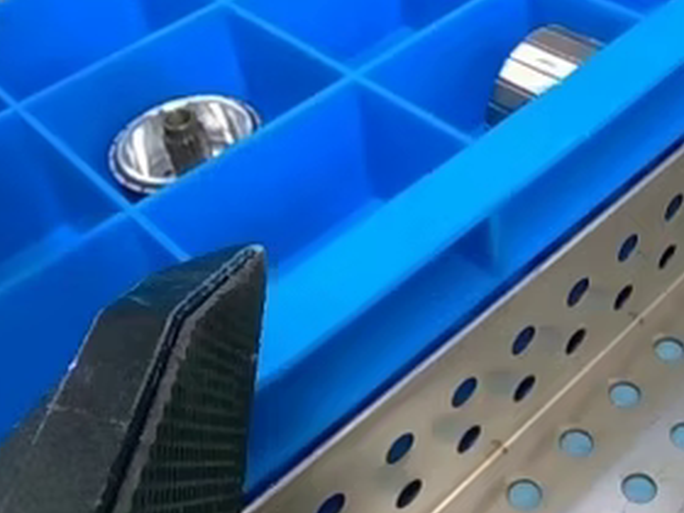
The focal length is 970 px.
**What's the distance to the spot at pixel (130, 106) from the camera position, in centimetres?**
It's 22.7 centimetres away.

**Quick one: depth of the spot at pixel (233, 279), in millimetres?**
About 92 millimetres from the camera.

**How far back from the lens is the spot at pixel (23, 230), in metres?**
Roughly 0.221 metres.

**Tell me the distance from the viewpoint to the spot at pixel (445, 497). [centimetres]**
Its depth is about 17.6 centimetres.

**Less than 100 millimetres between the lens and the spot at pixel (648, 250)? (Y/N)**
N.

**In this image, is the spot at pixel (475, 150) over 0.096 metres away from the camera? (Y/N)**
Y.

